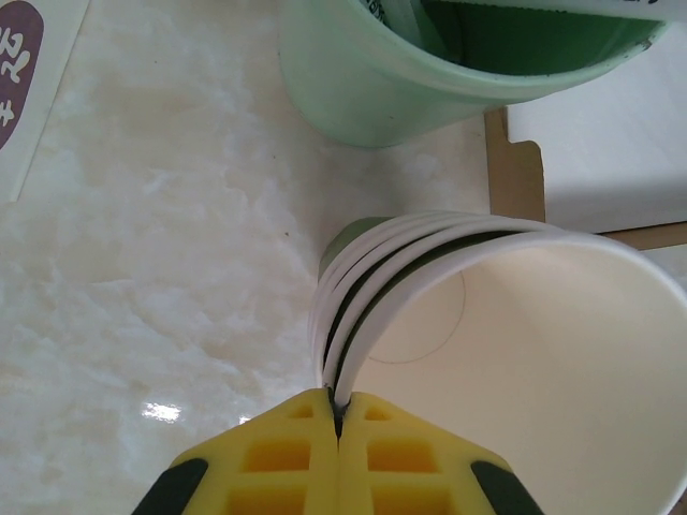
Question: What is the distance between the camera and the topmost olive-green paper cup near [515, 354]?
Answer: 14.5 cm.

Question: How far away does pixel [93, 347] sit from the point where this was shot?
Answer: 24.9 cm.

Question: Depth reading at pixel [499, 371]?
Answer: 14.8 cm.

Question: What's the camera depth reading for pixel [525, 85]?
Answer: 9.9 cm.

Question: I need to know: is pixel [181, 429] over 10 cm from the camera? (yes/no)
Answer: Yes.

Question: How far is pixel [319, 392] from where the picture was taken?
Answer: 9.0 cm.

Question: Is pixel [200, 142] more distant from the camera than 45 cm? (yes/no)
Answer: No.

